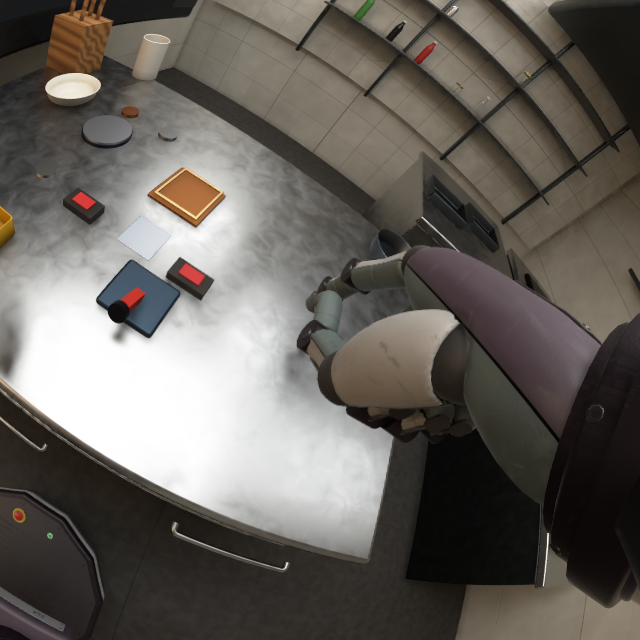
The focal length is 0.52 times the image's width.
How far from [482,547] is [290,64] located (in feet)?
12.253

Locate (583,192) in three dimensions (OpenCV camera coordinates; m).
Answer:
(2.514, -1.216, 2.299)

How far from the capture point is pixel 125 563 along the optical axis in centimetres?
88.3

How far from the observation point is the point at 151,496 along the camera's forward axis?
3.556ft

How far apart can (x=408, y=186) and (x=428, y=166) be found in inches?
8.83

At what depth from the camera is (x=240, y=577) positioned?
1.096 m

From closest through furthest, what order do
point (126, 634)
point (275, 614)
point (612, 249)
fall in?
point (126, 634)
point (275, 614)
point (612, 249)

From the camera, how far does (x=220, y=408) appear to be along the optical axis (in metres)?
0.568

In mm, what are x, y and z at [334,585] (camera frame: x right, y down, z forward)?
(72, 1317, 1278)

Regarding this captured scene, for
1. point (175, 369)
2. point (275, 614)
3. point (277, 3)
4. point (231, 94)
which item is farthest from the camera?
point (231, 94)

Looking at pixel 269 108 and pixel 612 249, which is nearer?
pixel 612 249

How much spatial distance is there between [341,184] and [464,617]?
3.745 meters

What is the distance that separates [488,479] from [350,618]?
1040mm

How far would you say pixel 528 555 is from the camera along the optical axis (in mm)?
1007

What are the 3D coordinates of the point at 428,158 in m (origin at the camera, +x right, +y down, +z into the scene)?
(0.776, -1.155, 2.095)

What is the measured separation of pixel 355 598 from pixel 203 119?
7.263 feet

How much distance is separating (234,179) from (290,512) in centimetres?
84.1

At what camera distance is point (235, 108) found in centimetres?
265.7

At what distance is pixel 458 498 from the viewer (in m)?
1.556

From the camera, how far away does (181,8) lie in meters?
1.147

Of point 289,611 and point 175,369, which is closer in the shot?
point 175,369

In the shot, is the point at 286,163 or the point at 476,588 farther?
the point at 476,588

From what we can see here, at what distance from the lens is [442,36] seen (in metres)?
1.797
